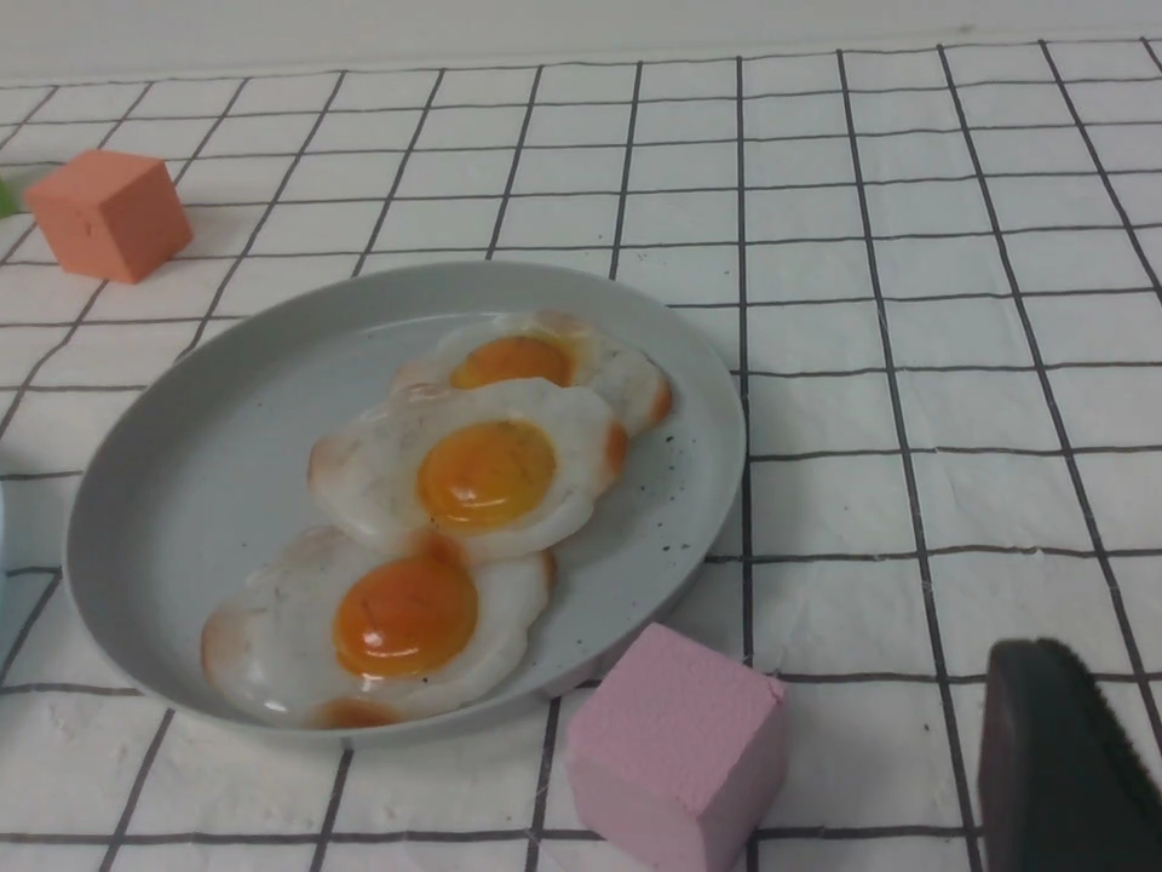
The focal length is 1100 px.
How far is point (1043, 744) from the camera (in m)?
0.087
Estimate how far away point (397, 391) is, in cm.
34.3
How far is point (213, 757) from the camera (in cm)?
26.2
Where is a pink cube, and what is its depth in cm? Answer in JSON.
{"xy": [674, 749], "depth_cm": 21.9}
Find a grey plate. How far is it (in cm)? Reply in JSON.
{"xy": [190, 510], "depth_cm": 31.8}
